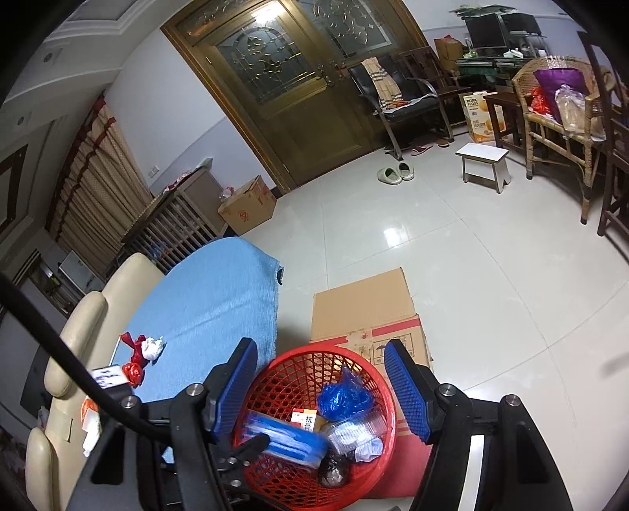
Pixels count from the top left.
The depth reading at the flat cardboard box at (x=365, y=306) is 51 centimeters.
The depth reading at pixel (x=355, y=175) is 209 centimeters.
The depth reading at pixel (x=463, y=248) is 99 centimeters.
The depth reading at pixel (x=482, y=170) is 107 centimeters.
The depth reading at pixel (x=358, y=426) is 31 centimeters.
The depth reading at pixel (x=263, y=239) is 209 centimeters.
